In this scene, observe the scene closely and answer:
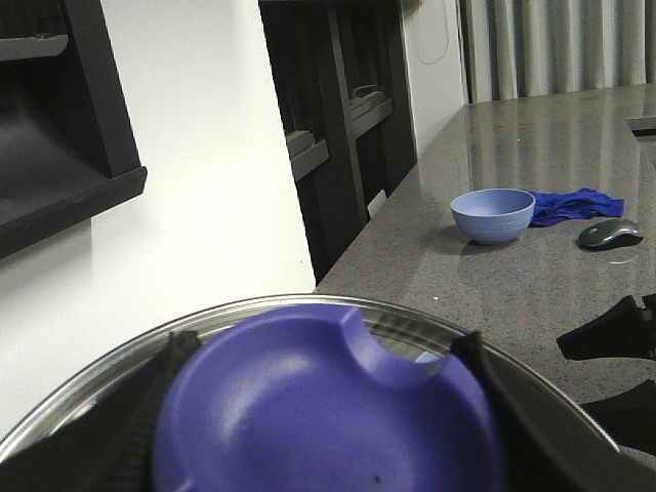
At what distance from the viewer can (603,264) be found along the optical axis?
0.799m

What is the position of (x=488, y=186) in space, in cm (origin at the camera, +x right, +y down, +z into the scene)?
(39.6, -9.8, 125.6)

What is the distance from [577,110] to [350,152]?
0.915 meters

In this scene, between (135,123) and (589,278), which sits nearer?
(135,123)

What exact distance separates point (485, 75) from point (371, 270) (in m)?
1.859

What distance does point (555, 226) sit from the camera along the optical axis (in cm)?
96.3

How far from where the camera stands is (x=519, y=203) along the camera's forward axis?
94.0cm

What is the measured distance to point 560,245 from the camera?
0.882 m

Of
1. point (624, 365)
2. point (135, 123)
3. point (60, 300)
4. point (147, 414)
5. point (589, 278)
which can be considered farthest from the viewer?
point (589, 278)

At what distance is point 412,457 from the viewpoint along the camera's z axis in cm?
8.9

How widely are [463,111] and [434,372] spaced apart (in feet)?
8.027

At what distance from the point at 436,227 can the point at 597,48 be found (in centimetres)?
168.2

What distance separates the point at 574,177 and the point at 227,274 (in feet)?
3.032

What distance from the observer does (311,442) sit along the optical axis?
0.299 feet

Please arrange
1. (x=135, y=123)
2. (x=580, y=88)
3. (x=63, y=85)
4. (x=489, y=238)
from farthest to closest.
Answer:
(x=580, y=88), (x=489, y=238), (x=135, y=123), (x=63, y=85)

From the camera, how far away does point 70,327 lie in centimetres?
43.7

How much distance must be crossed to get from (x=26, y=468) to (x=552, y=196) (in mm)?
1099

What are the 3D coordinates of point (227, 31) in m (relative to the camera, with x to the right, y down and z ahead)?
(-0.126, -0.241, 0.632)

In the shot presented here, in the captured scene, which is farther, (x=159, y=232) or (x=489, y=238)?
(x=489, y=238)

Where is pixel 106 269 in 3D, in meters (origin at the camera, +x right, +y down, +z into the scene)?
(-0.207, 0.040, 0.474)

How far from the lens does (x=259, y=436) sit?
0.091 meters

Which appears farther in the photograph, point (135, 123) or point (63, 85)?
point (135, 123)

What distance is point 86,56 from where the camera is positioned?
0.366 metres
